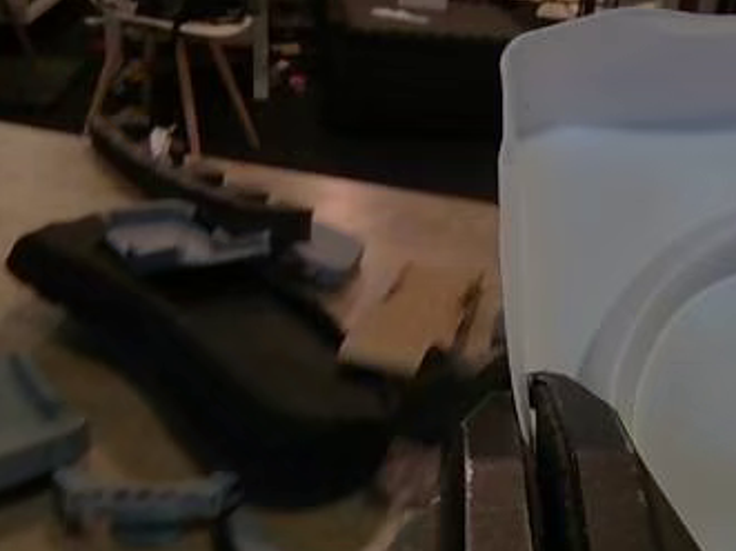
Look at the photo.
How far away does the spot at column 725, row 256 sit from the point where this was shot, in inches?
approx. 5.2 in
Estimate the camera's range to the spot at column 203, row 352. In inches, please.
approx. 12.9 in
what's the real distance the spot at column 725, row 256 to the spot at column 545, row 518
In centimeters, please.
approx. 6.8 cm
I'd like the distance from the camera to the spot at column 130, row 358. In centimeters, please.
approx. 37.1 cm
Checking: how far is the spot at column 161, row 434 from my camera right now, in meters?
approx. 0.346 m
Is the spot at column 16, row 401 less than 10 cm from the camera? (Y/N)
N
